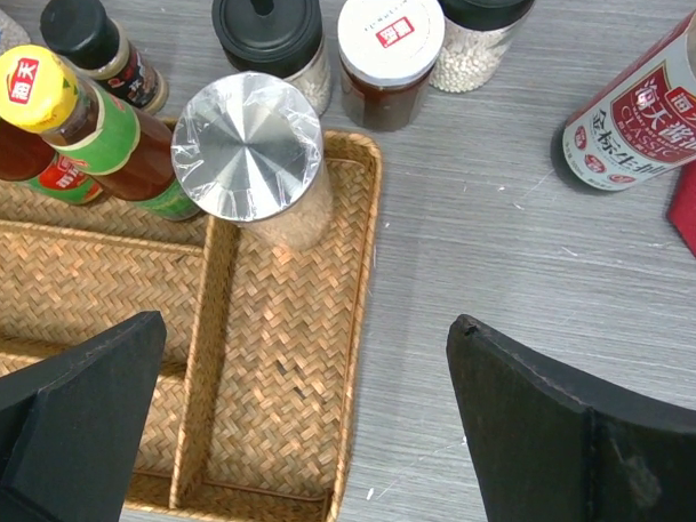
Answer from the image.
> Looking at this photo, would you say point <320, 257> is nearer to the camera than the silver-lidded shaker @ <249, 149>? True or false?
false
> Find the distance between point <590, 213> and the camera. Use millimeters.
approximately 369 millimeters
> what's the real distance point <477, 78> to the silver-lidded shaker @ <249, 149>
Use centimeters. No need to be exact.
approximately 21 centimeters
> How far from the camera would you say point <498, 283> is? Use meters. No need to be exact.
approximately 0.37 meters
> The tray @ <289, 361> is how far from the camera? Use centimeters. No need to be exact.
approximately 36 centimeters
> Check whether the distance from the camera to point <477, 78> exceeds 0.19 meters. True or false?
true
